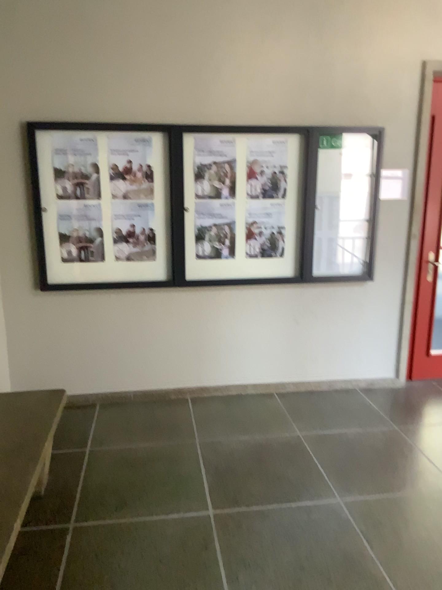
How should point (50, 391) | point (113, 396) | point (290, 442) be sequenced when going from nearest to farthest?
point (50, 391) → point (290, 442) → point (113, 396)

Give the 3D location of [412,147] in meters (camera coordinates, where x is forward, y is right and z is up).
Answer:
(3.62, 1.42, 1.04)

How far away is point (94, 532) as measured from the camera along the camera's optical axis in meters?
2.28

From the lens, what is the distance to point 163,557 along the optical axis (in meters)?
2.14

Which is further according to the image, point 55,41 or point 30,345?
point 30,345

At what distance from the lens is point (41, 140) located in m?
3.23

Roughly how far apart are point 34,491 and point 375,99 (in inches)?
131

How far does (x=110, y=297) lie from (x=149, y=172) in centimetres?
93

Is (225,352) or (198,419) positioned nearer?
(198,419)

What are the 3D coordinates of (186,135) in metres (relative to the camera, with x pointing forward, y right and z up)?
(3.37, -0.23, 1.05)

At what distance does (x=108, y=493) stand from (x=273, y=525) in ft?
2.89

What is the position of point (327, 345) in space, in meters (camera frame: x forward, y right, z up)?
(3.87, 0.85, -0.45)

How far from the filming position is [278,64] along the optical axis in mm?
3367

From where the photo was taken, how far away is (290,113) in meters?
3.45

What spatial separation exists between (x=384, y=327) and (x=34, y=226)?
2.74 metres

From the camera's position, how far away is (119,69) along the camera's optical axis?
322 cm

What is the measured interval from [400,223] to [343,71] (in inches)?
46.8

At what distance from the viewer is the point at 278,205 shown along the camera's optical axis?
11.7 feet

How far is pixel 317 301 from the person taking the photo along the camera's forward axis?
149 inches

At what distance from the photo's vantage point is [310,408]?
3566mm

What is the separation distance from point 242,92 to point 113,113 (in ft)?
2.93

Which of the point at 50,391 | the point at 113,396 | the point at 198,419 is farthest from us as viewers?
the point at 113,396

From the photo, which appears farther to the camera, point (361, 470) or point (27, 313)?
point (27, 313)
